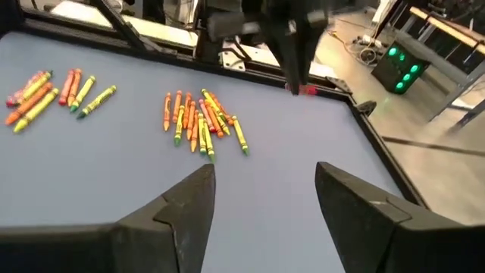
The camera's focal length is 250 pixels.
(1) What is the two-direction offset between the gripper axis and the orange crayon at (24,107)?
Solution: 30.4 centimeters to the left, 2.6 centimeters down
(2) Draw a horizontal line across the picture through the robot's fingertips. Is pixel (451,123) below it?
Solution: no
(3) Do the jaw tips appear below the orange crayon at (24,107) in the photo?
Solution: yes
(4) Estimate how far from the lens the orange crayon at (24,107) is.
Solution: about 32.9 centimeters
